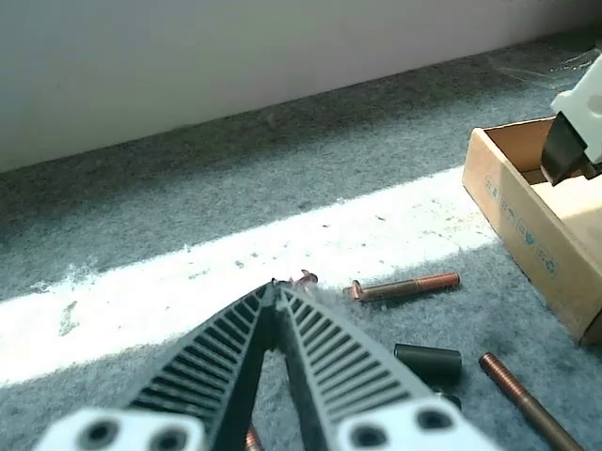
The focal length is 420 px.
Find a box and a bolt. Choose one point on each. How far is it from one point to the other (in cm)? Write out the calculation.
Box: at (527, 236), depth ≈ 26.2 cm
Bolt: at (403, 287), depth ≈ 26.5 cm
Difference across the image ≈ 8.1 cm
Depth difference = 26.5 - 26.2 = 0.3 cm
Total distance = sqrt(difference across the image^2 + depth difference^2) = sqrt(8.1^2 + 0.3^2) = 8.1 cm
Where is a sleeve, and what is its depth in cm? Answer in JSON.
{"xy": [428, 361], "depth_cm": 22.3}
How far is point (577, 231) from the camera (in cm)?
29.3
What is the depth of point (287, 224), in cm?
32.9
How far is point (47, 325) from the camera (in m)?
0.280
